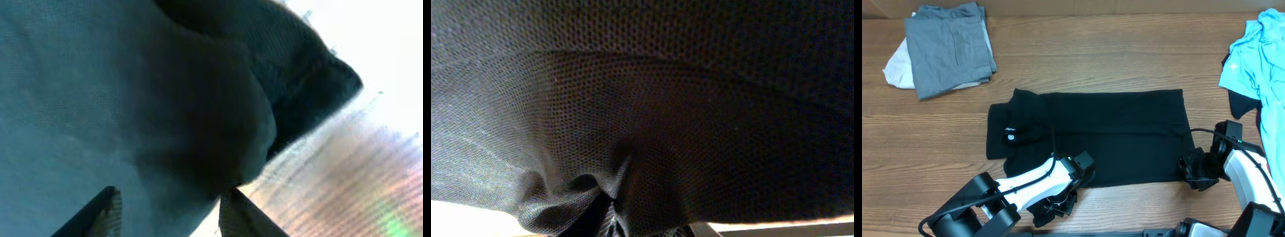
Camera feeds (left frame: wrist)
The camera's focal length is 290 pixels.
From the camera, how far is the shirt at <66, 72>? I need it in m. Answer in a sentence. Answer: The z-distance from the camera to the shirt at <66, 72> is 0.094 meters.
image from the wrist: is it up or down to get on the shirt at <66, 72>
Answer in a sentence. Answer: In the wrist camera frame, the gripper points at the shirt at <66, 72> by going up.
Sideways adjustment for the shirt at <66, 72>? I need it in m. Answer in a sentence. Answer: The lateral move that lines the hand up with the shirt at <66, 72> is 0.034 meters to the left.
